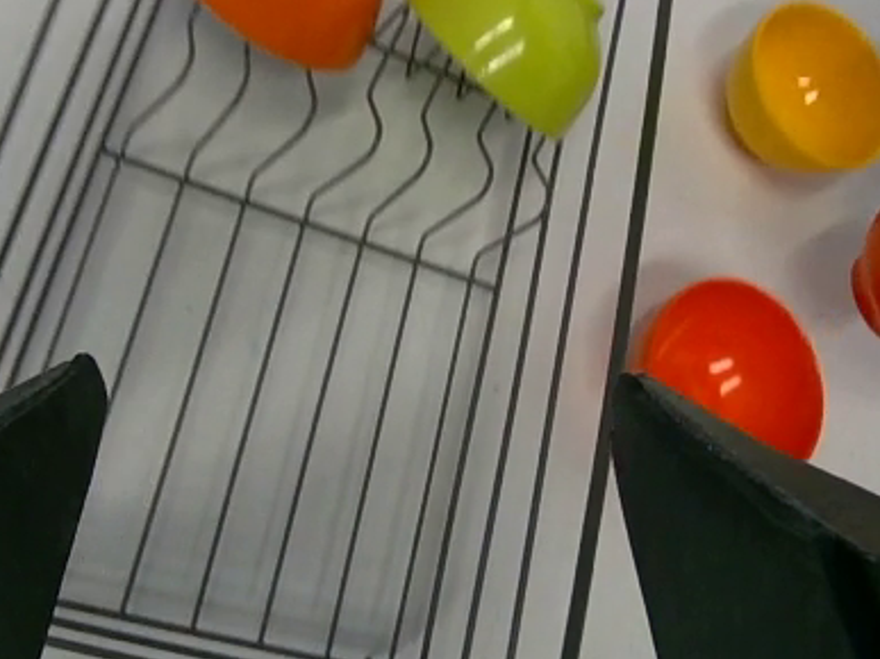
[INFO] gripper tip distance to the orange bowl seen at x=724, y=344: 15.8 inches.
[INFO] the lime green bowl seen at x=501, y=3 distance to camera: 15.4 inches.
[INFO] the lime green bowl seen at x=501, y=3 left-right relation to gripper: Right.
